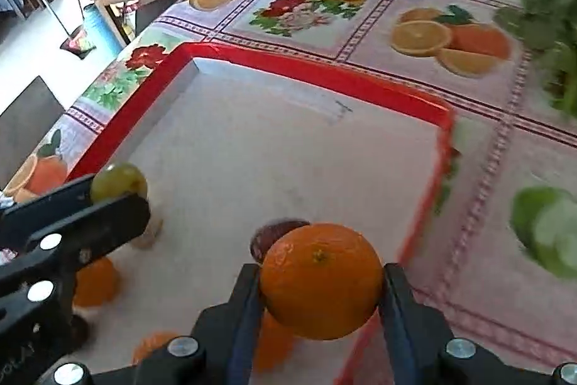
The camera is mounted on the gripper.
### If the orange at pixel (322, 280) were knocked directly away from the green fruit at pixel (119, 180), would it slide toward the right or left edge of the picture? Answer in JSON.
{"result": "right"}

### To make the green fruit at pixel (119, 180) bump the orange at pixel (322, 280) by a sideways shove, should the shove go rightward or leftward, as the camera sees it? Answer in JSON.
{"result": "rightward"}

